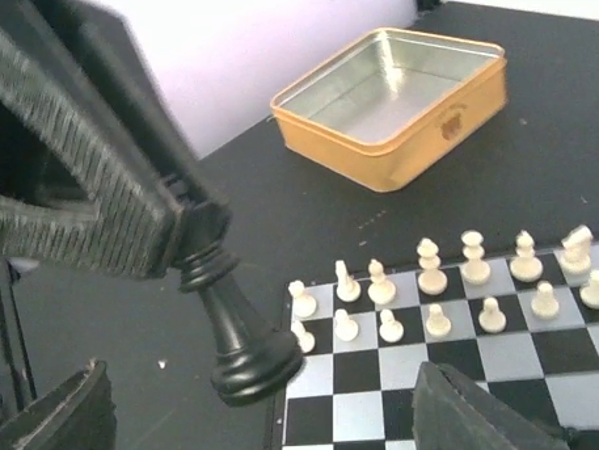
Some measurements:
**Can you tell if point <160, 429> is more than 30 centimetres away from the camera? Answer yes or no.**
yes

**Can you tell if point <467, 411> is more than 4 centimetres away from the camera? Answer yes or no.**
yes

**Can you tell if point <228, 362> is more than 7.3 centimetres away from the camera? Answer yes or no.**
yes

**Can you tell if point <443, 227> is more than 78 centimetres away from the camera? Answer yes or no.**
no

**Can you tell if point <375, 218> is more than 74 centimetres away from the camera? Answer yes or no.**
no

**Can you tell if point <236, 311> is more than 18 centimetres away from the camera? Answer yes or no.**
no

